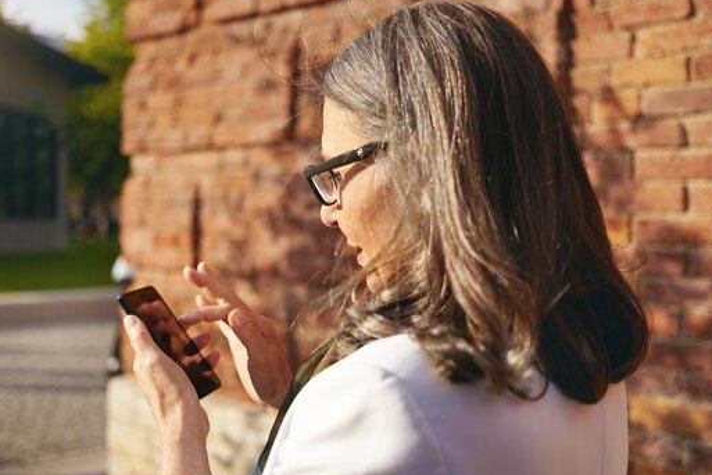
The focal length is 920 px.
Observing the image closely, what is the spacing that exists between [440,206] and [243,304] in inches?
34.0

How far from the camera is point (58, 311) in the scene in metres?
15.0

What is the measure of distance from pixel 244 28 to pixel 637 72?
2.11 m

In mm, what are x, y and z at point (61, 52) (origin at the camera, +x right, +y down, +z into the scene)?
(-8589, -5408, 26764)

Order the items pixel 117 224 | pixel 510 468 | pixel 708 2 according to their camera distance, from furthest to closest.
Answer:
1. pixel 117 224
2. pixel 708 2
3. pixel 510 468

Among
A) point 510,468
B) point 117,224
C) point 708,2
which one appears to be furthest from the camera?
point 117,224

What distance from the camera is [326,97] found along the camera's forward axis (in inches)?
61.4

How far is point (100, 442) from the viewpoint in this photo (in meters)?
7.03

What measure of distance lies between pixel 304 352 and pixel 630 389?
64.9 inches

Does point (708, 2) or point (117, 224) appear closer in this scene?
point (708, 2)

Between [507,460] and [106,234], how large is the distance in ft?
167

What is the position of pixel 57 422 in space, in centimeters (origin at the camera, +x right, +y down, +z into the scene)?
(-247, 153, 754)

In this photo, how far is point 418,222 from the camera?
4.51ft

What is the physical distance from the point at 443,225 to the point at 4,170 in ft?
98.2

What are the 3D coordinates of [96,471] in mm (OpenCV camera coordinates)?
(-1732, 1560, 6085)

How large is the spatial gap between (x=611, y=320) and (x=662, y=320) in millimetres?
1815

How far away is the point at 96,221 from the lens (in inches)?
2171

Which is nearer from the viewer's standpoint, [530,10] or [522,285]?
[522,285]

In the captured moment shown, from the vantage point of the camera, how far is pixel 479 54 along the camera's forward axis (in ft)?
4.60

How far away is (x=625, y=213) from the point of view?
3177 millimetres

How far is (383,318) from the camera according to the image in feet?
4.32

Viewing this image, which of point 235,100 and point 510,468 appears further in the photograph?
point 235,100

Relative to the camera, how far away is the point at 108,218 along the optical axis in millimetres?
49424
